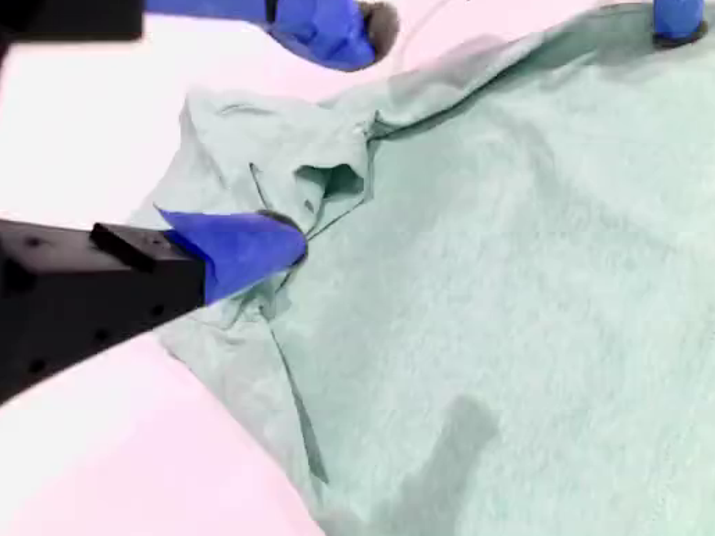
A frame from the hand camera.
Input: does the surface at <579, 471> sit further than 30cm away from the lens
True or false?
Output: false
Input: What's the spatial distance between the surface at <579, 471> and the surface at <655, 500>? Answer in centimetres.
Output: 1.7cm
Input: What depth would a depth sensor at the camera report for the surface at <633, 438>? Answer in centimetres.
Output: 13.6cm
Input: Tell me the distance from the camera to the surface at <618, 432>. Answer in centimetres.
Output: 13.8cm
